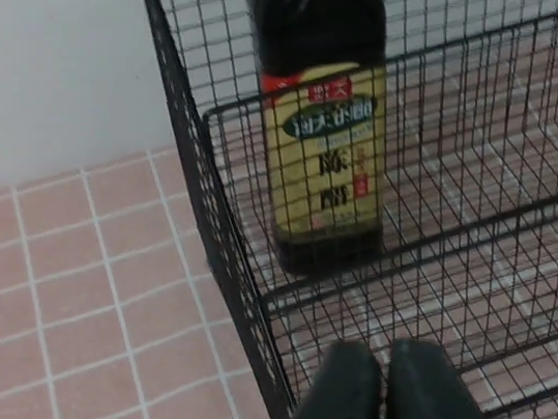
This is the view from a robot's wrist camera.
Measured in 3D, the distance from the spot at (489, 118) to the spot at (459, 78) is 5 centimeters.
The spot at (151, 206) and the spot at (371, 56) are 26 centimeters apart.
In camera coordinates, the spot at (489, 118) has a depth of 70 centimeters.
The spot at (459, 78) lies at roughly 74 centimeters from the camera.
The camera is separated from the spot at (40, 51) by 62 centimeters.
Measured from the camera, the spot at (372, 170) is 52 centimeters away.
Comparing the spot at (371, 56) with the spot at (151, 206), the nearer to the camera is the spot at (371, 56).
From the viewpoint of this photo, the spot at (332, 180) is 51 centimeters away.
